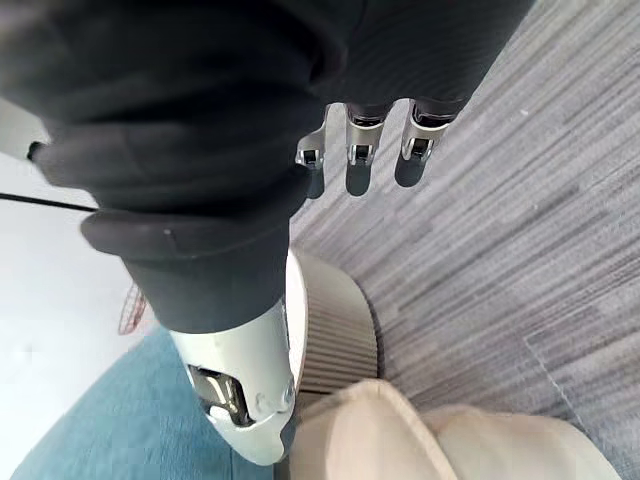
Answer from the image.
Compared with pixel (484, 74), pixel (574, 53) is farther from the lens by 0.512 m.
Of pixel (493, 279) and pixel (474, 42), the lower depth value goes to pixel (474, 42).
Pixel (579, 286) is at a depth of 0.494 m.
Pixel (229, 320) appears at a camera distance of 0.063 m.
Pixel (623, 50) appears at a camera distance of 0.529 m.
